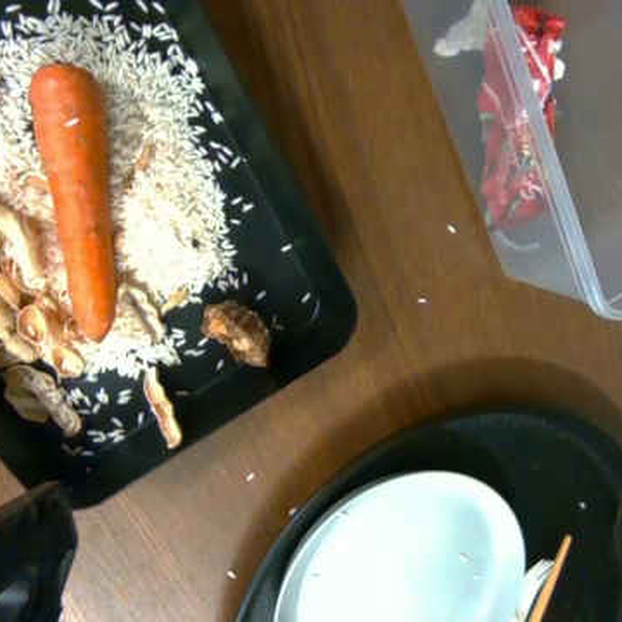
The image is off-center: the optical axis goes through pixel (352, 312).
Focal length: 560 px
Give me the signed offset of the carrot from the camera along each of the axes x right, y up, z backward, in m.
Answer:
(-0.127, 0.098, -0.249)
Give three numbers, x, y, z, in m: the position of the brown chunk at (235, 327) relative to the camera, with axes x right, y up, z backward.
Answer:
(-0.063, -0.008, -0.307)
